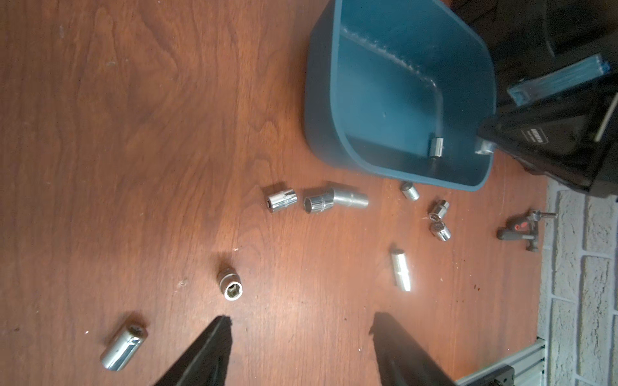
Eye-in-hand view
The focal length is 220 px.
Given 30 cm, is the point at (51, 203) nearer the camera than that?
yes

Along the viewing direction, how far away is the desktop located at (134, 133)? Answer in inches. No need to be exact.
about 6 in

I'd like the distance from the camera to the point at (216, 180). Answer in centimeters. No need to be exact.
about 18 cm

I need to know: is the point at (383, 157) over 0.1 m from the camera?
yes

